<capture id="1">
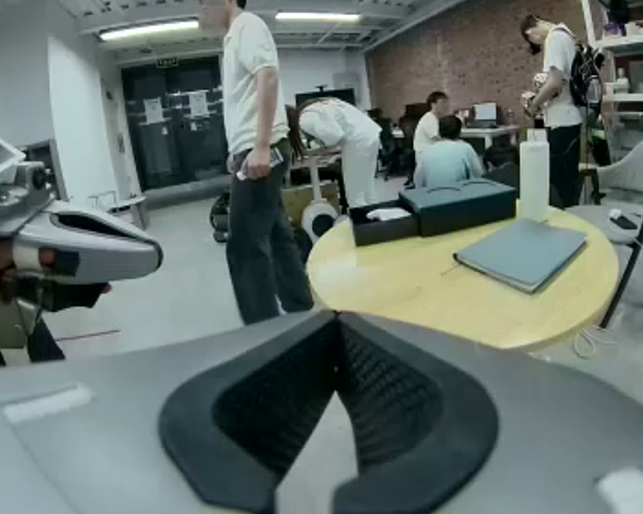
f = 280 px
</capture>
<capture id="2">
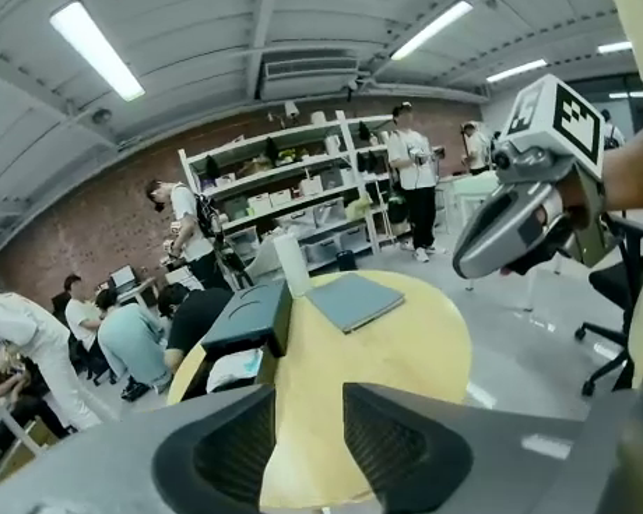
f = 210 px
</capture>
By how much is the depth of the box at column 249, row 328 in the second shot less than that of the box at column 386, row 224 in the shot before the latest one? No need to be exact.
22 centimetres
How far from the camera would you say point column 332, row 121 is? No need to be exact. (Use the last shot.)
242 centimetres
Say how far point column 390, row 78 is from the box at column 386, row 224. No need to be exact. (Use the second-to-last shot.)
529 centimetres
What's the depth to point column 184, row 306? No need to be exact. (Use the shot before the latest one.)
186 centimetres
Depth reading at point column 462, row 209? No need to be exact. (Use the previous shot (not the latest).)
54 centimetres
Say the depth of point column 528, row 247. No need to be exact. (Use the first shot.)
41 centimetres
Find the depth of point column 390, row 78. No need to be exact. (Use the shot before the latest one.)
449 centimetres
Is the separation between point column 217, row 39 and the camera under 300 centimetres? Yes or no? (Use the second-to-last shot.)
no
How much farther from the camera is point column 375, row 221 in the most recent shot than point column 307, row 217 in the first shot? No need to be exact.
93 centimetres
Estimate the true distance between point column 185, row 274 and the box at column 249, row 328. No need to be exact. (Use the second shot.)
240 centimetres
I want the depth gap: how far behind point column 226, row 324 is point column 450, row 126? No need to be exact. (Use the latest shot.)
342 centimetres
